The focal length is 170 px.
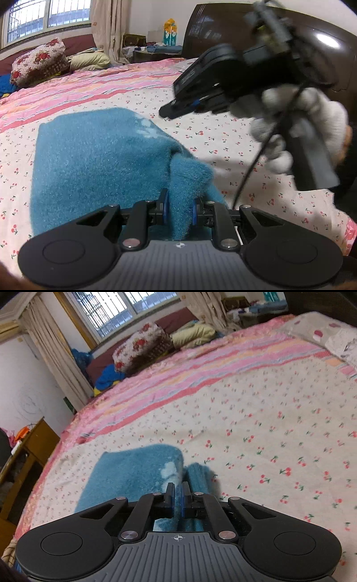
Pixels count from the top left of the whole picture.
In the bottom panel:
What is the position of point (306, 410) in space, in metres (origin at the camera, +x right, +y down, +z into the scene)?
(0.244, -0.068, 0.248)

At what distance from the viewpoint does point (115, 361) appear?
1406mm

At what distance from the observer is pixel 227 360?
535 millimetres

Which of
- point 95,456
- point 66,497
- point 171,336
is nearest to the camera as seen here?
point 66,497

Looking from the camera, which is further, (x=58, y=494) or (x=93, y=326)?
(x=93, y=326)

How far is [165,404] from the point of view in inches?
19.82

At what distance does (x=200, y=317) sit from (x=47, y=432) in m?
1.958

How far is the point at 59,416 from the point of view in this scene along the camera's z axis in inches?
73.90

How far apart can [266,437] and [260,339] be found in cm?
60.8

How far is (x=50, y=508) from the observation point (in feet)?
1.352

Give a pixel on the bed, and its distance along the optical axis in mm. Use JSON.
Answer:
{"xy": [267, 426], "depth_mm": 270}

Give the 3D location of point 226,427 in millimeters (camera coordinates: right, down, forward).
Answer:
(92, -36, 315)

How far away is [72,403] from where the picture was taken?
1935 millimetres

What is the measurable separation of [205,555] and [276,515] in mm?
41

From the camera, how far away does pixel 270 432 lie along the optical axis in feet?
0.852

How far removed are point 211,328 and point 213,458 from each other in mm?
1392

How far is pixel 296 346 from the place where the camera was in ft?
1.378

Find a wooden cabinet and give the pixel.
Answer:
(24, 461)

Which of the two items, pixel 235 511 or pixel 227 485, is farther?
pixel 227 485

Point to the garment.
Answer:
(134, 470)
